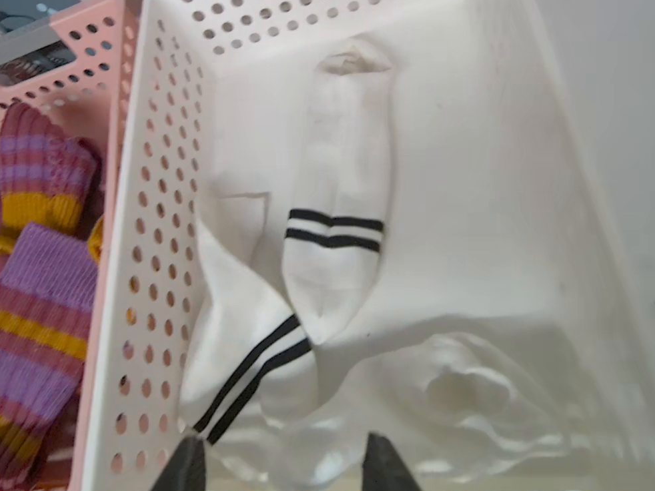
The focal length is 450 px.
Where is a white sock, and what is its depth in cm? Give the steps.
Position in the image: (331, 249)
Edge pixels: (315, 343), (368, 43)
Apparent size = √((368 - 315)² + (343 - 43)²) = 305 px
Real size ≈ 18.4 cm
Distance = focal length · real size / apparent size = 450 · 18.4 / 305 = 27.1 cm
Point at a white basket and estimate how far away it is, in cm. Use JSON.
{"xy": [500, 258], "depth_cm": 23.6}
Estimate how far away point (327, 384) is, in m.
0.241
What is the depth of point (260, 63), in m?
0.342
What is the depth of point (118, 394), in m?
0.202
